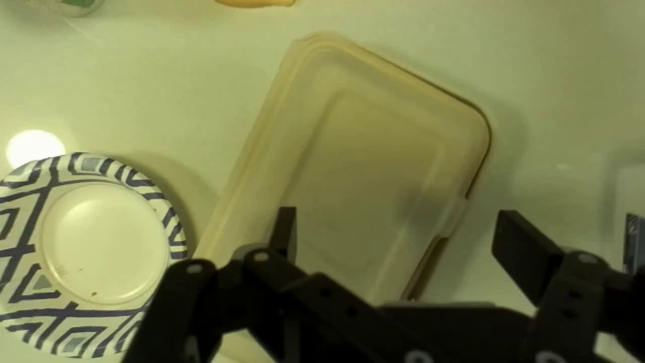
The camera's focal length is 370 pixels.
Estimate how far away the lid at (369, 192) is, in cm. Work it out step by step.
Real size: about 18.1 cm
Edges: (249, 137), (451, 230)
Size in pixels = sqrt((451 - 249)^2 + (230 - 137)^2) = 222 px
Depth = focal length * real size / size in pixels = 370 * 18.1 / 222 = 30.2 cm
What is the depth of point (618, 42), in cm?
29.3
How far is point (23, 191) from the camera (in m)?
0.26
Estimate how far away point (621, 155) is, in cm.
30.3
